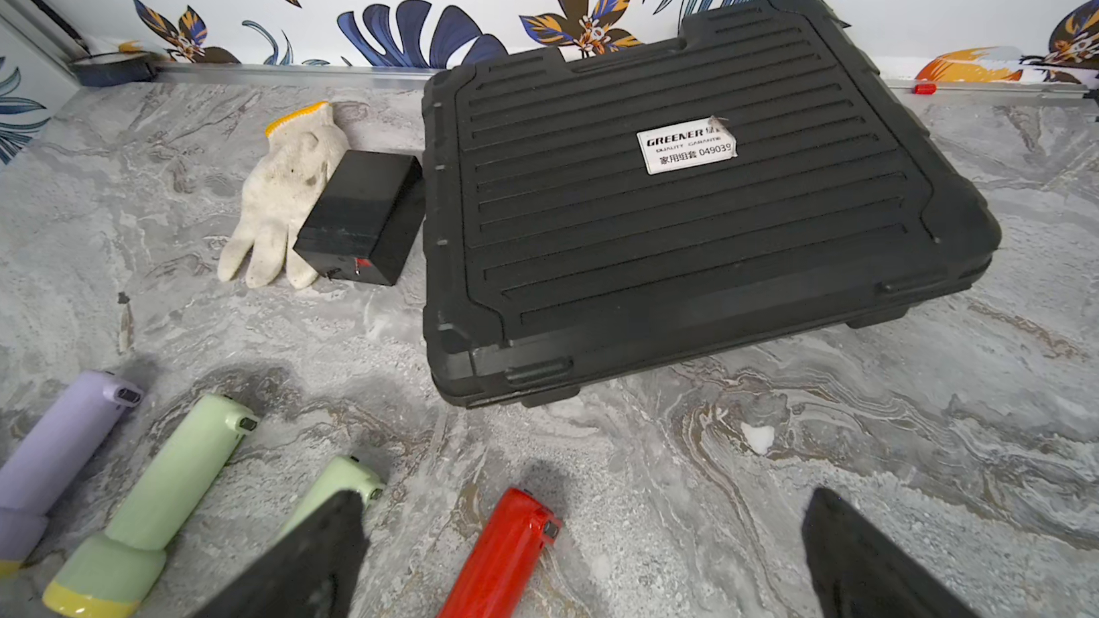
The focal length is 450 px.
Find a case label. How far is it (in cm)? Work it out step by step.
Pixel: (684, 145)
Endpoints: (643, 154), (731, 135)
Apparent size = √((731 - 643)² + (154 - 135)²) = 90 px
Real size ≈ 6.6 cm
Distance from the camera = focal length · real size / apparent size = 450 · 6.6 / 90 = 33.0 cm
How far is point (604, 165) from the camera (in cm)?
32.6
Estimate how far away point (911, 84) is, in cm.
46.3
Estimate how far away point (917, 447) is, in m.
0.288
